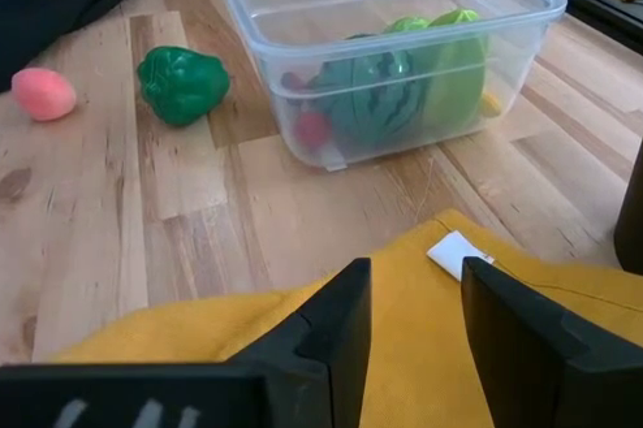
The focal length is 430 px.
the green toy pepper at 184,77–the yellow cloth at 423,394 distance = 8.7 in.
the green toy pepper at 184,77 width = 2.0 in.
camera depth of the yellow cloth = 6.3 in.
the green toy pepper at 184,77 z distance from camera = 10.1 in.
depth at the small white tag at 453,249 = 7.7 in.
